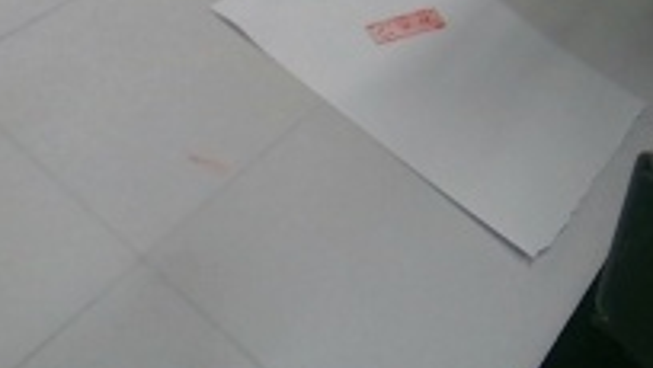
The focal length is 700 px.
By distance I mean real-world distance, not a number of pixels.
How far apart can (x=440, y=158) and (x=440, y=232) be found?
0.101 feet

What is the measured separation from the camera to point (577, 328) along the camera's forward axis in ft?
0.818

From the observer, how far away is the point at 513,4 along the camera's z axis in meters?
0.322

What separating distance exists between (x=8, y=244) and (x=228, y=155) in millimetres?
76

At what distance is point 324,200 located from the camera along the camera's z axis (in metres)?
0.230

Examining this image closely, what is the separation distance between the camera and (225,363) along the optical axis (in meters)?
0.187

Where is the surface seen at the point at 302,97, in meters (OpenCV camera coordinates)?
(-0.010, -0.031, 0.253)

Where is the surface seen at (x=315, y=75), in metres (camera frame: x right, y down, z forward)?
(-0.005, -0.039, 0.260)

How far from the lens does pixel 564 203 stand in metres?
0.263

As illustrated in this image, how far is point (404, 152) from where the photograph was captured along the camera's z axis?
25.3 cm

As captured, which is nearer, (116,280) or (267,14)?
(116,280)

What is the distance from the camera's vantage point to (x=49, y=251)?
7.39 inches

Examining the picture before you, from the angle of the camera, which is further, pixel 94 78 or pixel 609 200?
pixel 609 200

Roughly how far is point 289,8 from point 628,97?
5.65 inches

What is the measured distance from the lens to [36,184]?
0.651 ft

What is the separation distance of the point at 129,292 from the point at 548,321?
0.133 m

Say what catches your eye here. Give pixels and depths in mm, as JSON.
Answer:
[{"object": "paper", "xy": [452, 94], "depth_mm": 277}]

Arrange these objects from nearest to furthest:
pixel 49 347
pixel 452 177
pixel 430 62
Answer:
1. pixel 49 347
2. pixel 452 177
3. pixel 430 62
